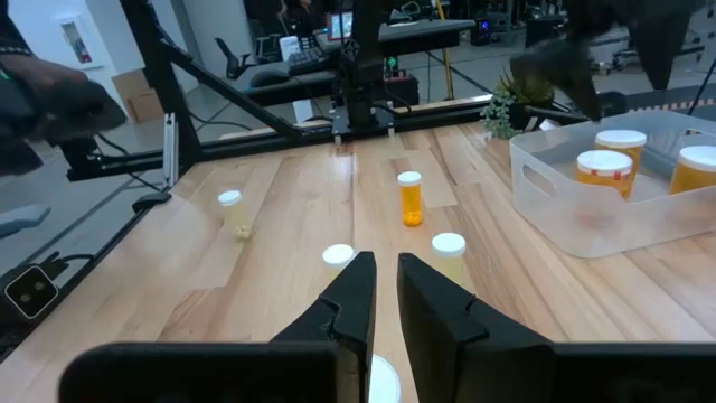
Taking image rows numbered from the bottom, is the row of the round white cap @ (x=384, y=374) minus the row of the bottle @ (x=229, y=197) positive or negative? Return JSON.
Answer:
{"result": "negative"}
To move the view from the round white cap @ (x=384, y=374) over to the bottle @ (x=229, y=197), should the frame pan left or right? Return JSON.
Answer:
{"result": "left"}
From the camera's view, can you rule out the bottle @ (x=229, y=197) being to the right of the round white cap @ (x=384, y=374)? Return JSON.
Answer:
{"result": "yes"}
